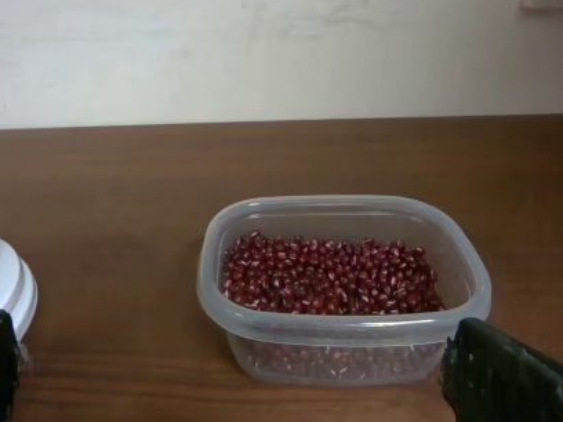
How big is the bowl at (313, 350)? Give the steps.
True size: about 15.5 cm
Edge pixels: (198, 290), (490, 290)
Apparent size = 490 - 198 = 292 px
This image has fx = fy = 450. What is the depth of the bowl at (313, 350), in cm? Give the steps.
Distance = focal length * true size / apparent size = 450 * 15.5 / 292 = 23.9 cm
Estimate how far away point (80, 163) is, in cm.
53.9
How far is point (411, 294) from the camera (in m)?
0.28
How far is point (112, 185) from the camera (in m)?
0.49
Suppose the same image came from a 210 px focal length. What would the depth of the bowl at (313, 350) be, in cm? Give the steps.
Distance = focal length * true size / apparent size = 210 * 15.5 / 292 = 11.1 cm
